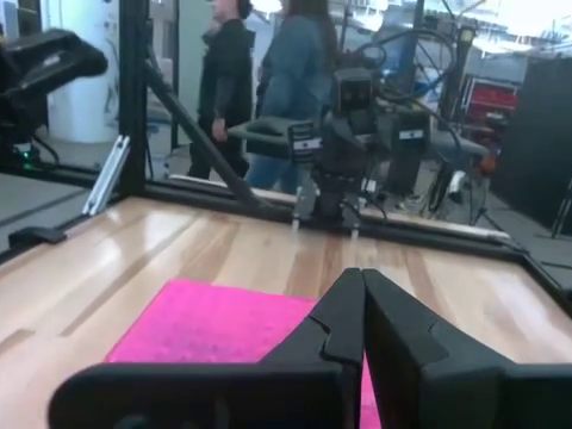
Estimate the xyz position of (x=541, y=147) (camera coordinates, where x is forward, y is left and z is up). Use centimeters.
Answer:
(360.4, -253.3, 67.0)

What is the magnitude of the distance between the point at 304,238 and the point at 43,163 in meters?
0.528

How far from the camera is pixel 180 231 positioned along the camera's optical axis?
0.620 meters

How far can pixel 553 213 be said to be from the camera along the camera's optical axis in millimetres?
3446

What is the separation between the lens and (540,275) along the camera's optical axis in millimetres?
599

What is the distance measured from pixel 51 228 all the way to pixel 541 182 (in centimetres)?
416.5

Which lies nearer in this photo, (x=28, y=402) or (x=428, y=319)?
(x=428, y=319)

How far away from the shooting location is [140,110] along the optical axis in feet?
2.264

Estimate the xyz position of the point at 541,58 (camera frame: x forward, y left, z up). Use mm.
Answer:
(3695, -2597, 1585)

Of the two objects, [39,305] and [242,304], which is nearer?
[242,304]

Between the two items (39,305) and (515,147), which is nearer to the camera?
(39,305)

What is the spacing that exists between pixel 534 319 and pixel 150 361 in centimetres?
48.2

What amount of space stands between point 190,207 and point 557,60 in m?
4.184

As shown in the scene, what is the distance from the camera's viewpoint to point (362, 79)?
1.585ft

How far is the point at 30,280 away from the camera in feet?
1.470

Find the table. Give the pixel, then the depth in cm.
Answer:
(442, 277), 58.1 cm

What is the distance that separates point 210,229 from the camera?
640 millimetres

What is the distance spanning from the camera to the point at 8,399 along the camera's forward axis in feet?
0.991
